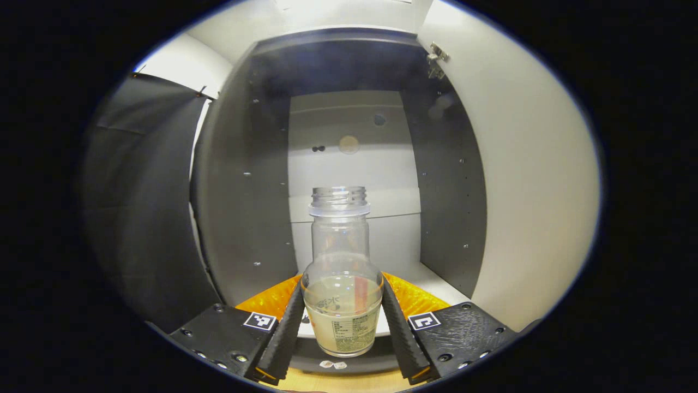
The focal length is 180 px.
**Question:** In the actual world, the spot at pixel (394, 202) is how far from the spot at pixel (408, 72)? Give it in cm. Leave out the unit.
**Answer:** 39.7

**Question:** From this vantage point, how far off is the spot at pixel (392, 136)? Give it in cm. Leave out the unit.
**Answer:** 44.8

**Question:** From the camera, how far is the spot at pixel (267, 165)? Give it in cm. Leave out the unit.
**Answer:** 31.9

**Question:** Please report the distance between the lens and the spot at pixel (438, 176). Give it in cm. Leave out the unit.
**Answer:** 31.3

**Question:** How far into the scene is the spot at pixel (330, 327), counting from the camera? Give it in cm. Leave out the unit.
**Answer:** 8.9

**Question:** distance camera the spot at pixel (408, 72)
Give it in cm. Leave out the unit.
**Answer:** 31.4

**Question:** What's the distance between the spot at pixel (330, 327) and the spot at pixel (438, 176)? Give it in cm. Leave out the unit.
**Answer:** 33.4

